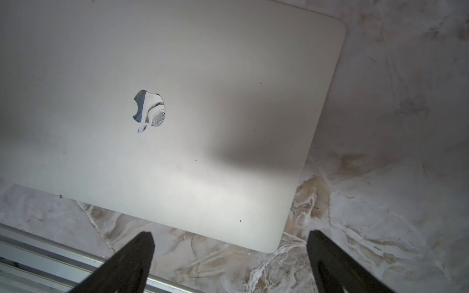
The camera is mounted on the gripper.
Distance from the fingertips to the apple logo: 13.2 centimeters.
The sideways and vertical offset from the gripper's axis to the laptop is 6.9 centimeters to the left and 5.1 centimeters up.
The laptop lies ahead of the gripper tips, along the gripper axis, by 9.9 centimeters.
